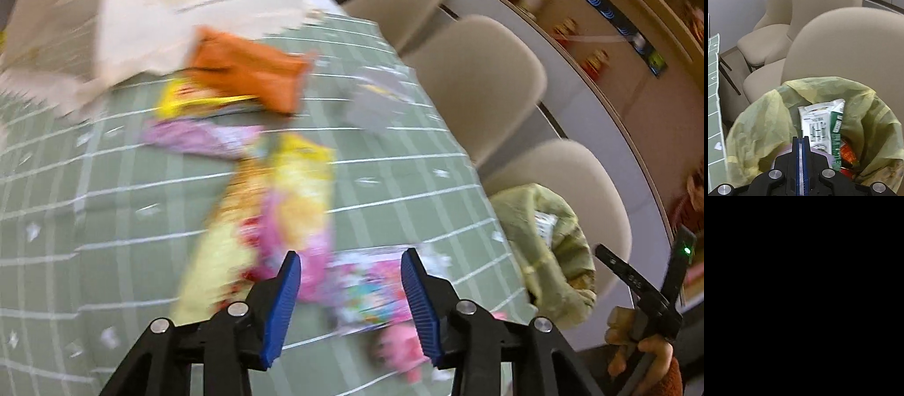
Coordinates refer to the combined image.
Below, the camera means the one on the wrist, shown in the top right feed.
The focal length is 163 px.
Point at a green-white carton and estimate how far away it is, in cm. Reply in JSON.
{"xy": [821, 124], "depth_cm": 22.8}
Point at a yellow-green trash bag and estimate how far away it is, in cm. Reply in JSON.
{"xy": [758, 135], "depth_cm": 21.8}
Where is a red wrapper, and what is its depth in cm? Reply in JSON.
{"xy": [846, 153], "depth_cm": 23.1}
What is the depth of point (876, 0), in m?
0.524
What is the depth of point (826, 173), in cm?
7.7
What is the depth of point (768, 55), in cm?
92.4
